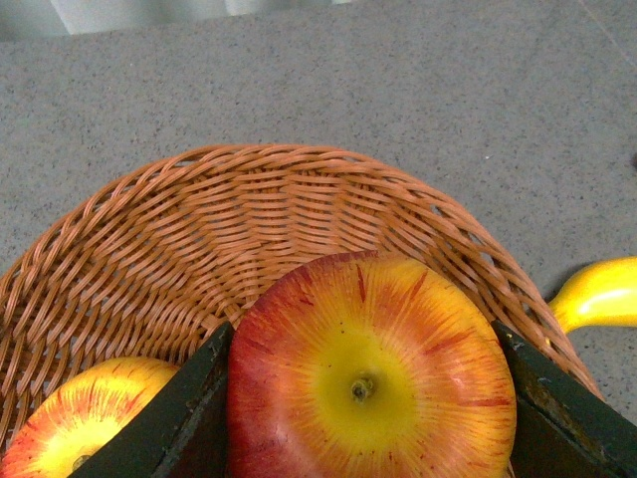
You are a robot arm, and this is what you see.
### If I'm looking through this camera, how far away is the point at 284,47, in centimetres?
33.9 cm

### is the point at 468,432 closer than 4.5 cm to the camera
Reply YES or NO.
NO

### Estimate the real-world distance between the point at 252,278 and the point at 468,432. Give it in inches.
6.6 in

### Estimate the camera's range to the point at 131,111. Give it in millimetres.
302 mm

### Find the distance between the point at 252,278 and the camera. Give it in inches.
8.8 in

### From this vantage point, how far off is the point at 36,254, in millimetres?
171 mm

